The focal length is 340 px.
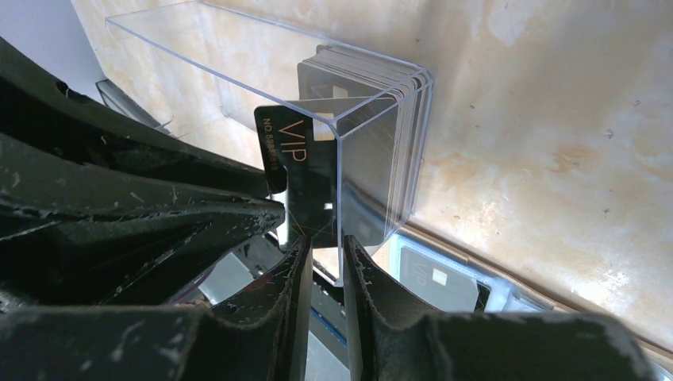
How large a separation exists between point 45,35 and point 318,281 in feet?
1.782

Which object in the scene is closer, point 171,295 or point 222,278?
point 171,295

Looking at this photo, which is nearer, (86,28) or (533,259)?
(533,259)

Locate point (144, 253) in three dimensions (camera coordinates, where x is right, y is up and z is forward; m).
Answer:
(-0.062, -0.020, 0.110)

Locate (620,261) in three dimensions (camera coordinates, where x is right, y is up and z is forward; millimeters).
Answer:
(110, -27, 131)

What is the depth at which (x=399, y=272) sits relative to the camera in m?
0.224

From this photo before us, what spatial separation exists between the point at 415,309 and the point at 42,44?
2.213 ft

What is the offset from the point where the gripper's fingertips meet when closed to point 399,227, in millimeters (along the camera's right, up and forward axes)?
(39, 1, 45)

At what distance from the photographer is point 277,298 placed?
80mm

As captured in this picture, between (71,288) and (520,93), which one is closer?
(71,288)

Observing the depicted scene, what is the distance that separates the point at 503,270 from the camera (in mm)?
176

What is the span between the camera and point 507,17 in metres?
0.116

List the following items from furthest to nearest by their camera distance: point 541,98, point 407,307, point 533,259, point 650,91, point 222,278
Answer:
point 222,278 > point 533,259 > point 541,98 > point 650,91 > point 407,307

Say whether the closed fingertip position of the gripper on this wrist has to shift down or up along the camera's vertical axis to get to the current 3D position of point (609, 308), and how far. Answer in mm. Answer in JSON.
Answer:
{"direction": "down", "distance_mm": 29}

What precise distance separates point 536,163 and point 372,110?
6.9 cm

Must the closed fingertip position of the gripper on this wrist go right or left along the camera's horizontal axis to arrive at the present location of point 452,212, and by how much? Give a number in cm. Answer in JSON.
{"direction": "right", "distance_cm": 6.4}

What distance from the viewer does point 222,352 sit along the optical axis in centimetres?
4.4

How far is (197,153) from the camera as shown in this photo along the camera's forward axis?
13.1 centimetres

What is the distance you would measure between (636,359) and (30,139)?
0.135 metres

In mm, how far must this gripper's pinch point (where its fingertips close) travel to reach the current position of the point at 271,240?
254

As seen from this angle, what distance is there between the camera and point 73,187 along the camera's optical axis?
0.263ft

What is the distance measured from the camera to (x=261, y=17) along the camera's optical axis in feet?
0.670

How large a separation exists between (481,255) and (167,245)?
149 millimetres

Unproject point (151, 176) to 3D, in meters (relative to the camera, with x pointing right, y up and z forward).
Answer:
(-0.069, 0.006, 0.127)

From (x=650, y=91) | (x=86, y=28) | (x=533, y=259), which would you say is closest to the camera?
(x=650, y=91)

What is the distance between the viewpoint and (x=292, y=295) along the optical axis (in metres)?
0.090

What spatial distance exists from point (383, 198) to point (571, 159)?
0.248 feet
